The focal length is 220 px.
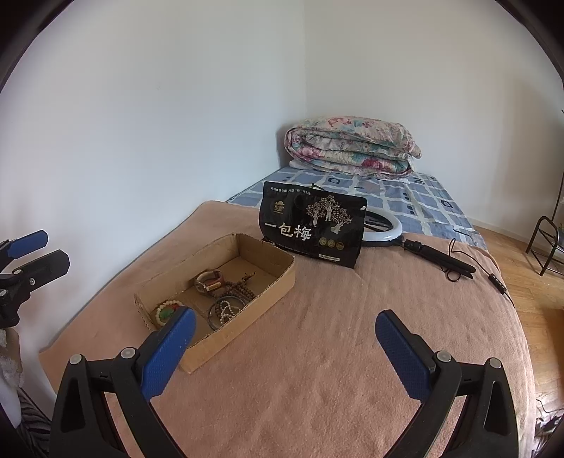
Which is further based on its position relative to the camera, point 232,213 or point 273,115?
point 273,115

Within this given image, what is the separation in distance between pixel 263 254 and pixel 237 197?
0.482 m

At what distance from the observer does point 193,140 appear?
0.590 metres

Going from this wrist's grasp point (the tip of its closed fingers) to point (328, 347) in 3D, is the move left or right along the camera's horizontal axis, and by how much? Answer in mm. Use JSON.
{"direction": "right", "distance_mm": 66}

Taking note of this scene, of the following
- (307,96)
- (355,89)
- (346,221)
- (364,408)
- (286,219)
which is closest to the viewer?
(364,408)

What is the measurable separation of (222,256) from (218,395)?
0.285 meters

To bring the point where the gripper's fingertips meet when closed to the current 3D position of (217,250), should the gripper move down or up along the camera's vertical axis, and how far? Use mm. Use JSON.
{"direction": "up", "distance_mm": 25}

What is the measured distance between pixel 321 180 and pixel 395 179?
17.04 inches

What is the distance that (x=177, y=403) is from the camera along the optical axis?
21.1cm

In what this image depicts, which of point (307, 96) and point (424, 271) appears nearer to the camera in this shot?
point (424, 271)

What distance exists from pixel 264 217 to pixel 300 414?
405 millimetres

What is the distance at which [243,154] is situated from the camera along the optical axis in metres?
0.867

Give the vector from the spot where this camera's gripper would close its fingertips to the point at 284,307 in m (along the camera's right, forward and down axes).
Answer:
(0.000, 0.237, 0.071)

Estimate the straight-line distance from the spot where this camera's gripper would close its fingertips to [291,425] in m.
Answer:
0.196

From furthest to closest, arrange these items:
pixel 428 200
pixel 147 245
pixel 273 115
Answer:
1. pixel 273 115
2. pixel 428 200
3. pixel 147 245

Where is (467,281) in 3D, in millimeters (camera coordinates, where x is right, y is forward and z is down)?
(443, 378, 88)

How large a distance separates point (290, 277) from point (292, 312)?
2.38 inches

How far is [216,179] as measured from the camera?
2.478ft

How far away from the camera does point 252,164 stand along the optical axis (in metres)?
0.954

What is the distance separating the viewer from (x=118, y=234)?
0.431 m

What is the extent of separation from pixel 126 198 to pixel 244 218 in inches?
13.81

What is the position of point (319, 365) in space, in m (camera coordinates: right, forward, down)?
(0.050, 0.269, 0.170)

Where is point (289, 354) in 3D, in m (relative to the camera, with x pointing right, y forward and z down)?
(0.009, 0.287, 0.159)

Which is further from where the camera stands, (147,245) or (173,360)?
(147,245)

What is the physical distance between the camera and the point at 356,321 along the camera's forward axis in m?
0.331

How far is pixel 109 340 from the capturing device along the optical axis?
278 millimetres

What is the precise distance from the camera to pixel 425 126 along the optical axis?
111.8cm
